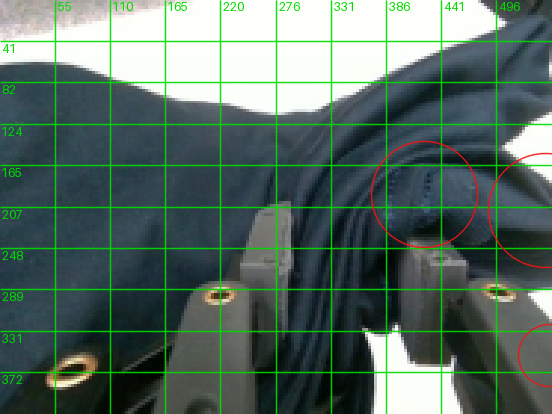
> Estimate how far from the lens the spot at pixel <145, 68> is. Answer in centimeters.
Roughly 27.5 centimetres
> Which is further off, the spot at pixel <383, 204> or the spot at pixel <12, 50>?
The spot at pixel <12, 50>
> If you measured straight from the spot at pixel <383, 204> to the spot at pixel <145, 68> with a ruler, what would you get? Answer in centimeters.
Roughly 24.8 centimetres
